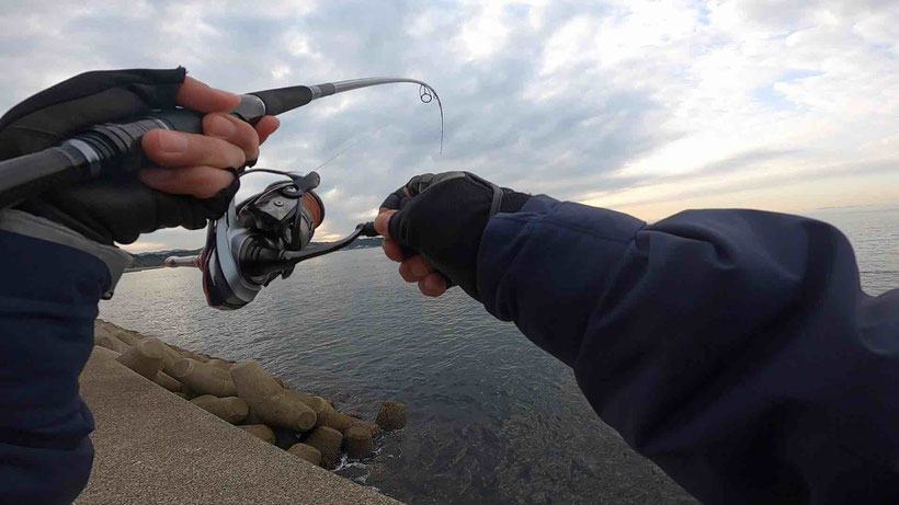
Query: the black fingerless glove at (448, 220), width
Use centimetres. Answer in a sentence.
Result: Side to side, the width of the black fingerless glove at (448, 220) is about 9.1 cm.
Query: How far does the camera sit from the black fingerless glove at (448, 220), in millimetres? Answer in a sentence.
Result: From where the picture was taken, the black fingerless glove at (448, 220) is about 374 mm away.
